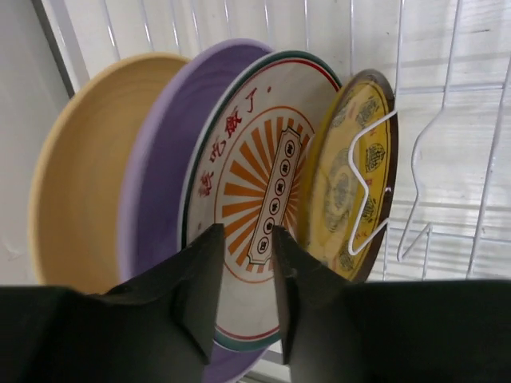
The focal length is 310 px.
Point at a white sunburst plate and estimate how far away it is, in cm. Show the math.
Location: (247, 161)
Opposite edges: (215, 327), (282, 52)
Apparent size = sqrt((282 - 215)**2 + (327 - 52)**2) = 283 px
Physical size ~ 14.8 cm
Depth = focal length * physical size / apparent size = 310 * 14.8 / 283 = 16.2 cm
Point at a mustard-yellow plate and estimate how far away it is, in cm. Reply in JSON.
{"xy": [373, 153], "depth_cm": 22.4}
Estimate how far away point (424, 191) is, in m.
0.25
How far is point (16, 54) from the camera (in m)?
0.39
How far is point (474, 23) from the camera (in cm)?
19.5
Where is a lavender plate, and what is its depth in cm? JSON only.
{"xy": [155, 171], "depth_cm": 12.1}
